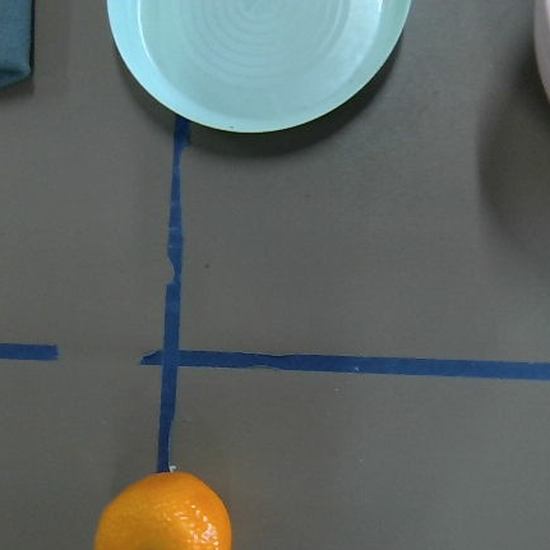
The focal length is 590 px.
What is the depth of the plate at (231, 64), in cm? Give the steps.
Actual size ≈ 15.4 cm
Opposite edges: (128, 66), (380, 66)
Size in the image = 380 - 128 = 252 px
Distance = focal length · actual size / size in the image = 590 · 15.4 / 252 = 36.1 cm
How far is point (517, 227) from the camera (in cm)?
34.7
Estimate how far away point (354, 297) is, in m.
0.354
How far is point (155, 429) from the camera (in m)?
0.361
